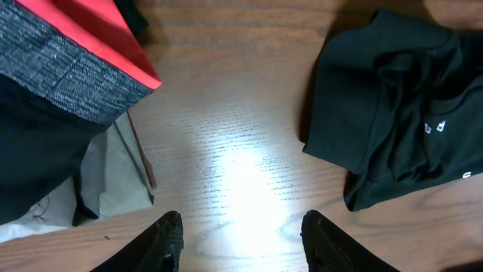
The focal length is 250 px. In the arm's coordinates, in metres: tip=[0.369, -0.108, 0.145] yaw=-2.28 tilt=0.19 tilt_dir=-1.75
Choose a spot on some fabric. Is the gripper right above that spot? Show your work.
Fabric: pixel (396, 122)
Going straight down, the gripper lands at: (216, 114)
Gap right in the image ≈ 0.171 m
Gap up in the image ≈ -0.002 m
Image right, in the arm's axes = (cos(yaw), sin(yaw)) = (cos(-2.28), sin(-2.28)) = (-0.651, -0.759)
Image up, in the arm's axes = (-sin(yaw), cos(yaw)) = (0.759, -0.651)
Move = gap right · image right + gap up · image up = 0.171 · (-0.651, -0.759) + (-0.002) · (0.759, -0.651) = (-0.113, -0.128) m
Goal = tip + move = (0.369, -0.108) + (-0.113, -0.128) = (0.256, -0.236) m
Length of the move = √((-0.113)² + (-0.128)²) = 0.171 m
Lined up (within 0.02 m)? 0.171 ≥ 0.02, so no
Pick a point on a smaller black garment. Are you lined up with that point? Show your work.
Smaller black garment: pixel (46, 135)
Going straight down, the gripper lands at: (216, 114)
Gap right in the image ≈ -0.102 m
Gap up in the image ≈ 0.015 m (measured parallel to the ground, though from here the point appears below the landing spot)
Image right, in the arm's axes = (cos(yaw), sin(yaw)) = (cos(-2.28), sin(-2.28)) = (-0.651, -0.759)
Image up, in the arm's axes = (-sin(yaw), cos(yaw)) = (0.759, -0.651)
Move = gap right · image right + gap up · image up = -0.102 · (-0.651, -0.759) + 0.015 · (0.759, -0.651) = (0.078, 0.068) m
Goal = tip + move = (0.369, -0.108) + (0.078, 0.068) = (0.447, -0.040) m
Length of the move = √(0.078² + 0.068²) = 0.103 m
Lined up (within 0.02 m)? 0.103 ≥ 0.02, so no
